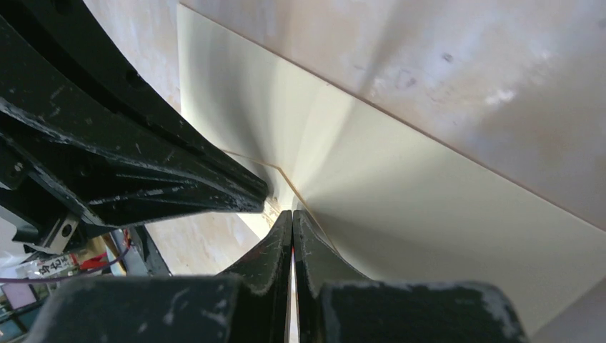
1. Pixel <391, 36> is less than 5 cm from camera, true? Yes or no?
No
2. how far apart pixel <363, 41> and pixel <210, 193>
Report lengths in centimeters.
9.7 cm
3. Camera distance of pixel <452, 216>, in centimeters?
9.3 cm
